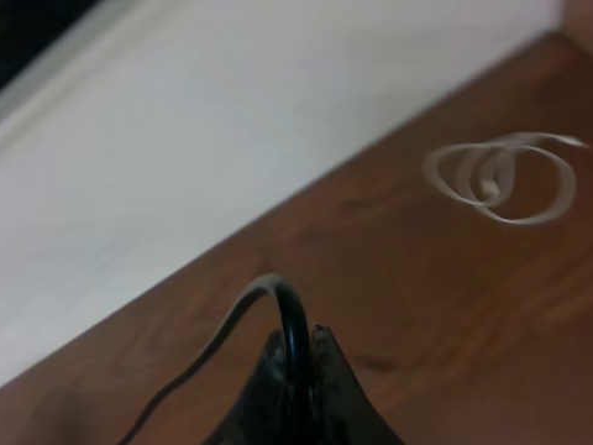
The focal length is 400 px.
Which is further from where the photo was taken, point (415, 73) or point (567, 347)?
point (415, 73)

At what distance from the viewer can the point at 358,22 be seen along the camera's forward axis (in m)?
0.48

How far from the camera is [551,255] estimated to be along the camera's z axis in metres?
0.48

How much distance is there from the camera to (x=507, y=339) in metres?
0.46

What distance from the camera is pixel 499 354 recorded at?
459 mm

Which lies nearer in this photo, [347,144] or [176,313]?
[347,144]

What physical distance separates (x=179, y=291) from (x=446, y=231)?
0.46m

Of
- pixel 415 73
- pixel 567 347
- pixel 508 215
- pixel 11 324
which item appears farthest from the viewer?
pixel 11 324

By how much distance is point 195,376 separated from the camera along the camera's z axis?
24.62 inches

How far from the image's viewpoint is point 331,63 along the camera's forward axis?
0.51 meters

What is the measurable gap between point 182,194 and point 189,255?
0.16 meters

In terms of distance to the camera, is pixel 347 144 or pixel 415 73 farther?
pixel 347 144

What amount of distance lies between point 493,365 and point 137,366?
55.2 cm

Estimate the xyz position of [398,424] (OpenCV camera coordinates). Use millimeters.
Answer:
(120, 239, 475)

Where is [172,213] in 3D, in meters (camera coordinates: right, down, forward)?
(-0.192, -0.014, 0.615)

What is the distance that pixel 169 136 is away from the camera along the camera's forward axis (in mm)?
510

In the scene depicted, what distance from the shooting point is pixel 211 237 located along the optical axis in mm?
698

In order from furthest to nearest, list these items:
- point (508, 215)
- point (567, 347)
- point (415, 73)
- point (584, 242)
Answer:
point (415, 73) > point (508, 215) > point (584, 242) > point (567, 347)

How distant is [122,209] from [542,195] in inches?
22.29

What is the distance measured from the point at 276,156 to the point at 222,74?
0.16m

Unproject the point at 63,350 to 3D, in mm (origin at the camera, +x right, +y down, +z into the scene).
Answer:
(-463, 254, 783)

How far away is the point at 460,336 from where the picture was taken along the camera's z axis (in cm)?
48.4

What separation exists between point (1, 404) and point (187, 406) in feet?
1.58
